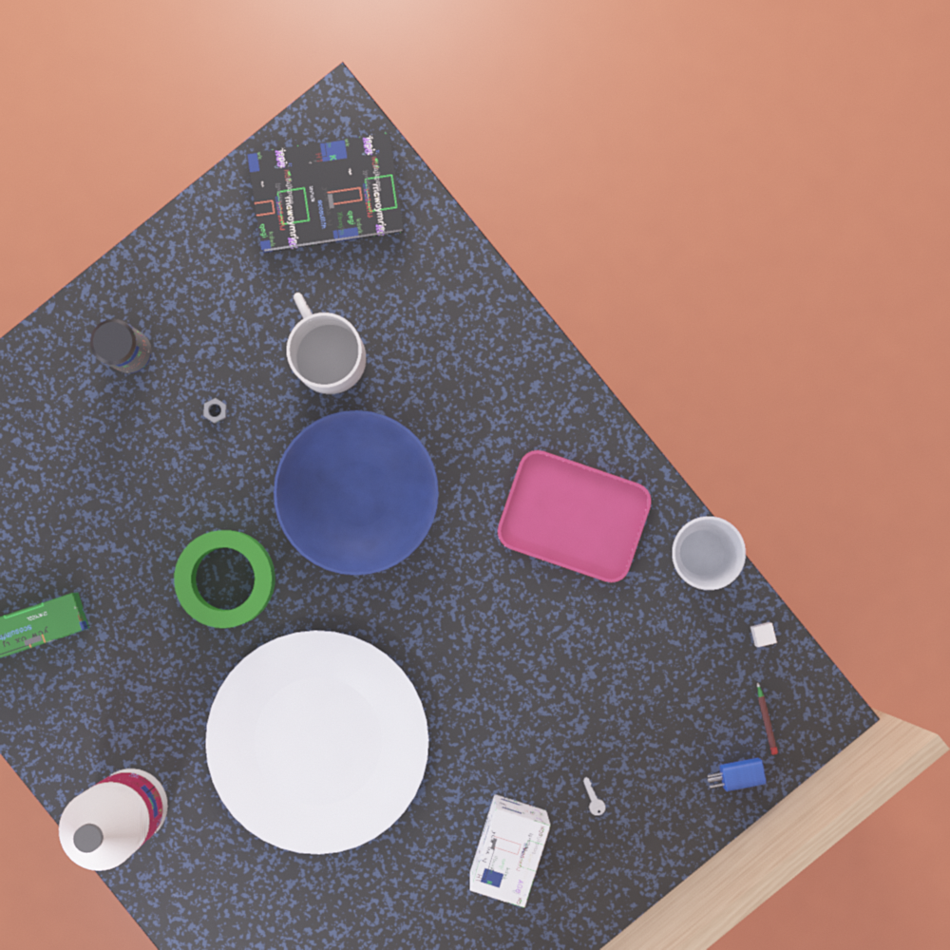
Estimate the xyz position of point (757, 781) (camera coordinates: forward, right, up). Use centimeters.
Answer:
(268.1, 33.5, -36.3)

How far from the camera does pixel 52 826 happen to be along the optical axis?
333.7 cm

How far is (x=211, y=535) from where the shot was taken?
267.9cm

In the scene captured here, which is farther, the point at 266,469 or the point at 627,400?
the point at 627,400

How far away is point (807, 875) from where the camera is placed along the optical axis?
131.35 inches

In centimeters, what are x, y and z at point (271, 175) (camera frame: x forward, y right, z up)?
(271.4, -24.5, 36.0)

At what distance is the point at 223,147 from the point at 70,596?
36.89 inches

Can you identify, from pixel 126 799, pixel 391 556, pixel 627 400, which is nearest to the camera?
pixel 126 799

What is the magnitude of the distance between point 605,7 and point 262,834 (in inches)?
54.74

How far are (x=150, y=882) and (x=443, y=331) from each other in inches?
29.53

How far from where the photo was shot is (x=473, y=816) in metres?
2.717

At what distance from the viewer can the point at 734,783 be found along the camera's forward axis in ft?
8.796

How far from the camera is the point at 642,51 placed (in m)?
3.374

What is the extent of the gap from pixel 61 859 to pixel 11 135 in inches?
42.37

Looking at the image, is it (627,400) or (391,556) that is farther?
(627,400)

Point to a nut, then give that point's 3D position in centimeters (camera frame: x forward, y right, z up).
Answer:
(220, 415), at (271.8, -30.5, 7.1)

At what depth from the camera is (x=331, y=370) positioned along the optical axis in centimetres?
272.9

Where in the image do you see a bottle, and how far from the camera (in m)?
(112, 819), 2.450 m

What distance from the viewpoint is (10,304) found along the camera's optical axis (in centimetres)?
336.1
